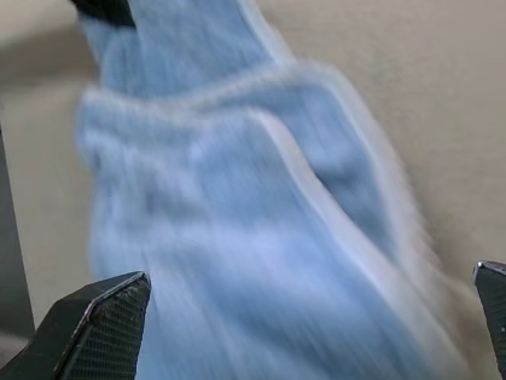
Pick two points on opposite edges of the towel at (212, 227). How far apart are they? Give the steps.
Physical size ≈ 13.4 cm
Edges: (91, 241), (415, 205)
Apparent size = √((415 - 91)² + (241 - 205)²) = 326 px
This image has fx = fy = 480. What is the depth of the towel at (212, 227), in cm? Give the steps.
Distance from the camera = focal length · physical size / apparent size = 480 · 13.4 / 326 = 19.7 cm
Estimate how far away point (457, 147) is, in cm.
22.8
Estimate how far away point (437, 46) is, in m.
0.294
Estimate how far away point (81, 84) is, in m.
0.297
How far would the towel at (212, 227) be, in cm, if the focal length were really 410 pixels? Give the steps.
Distance from the camera = focal length · physical size / apparent size = 410 · 13.4 / 326 = 16.9 cm
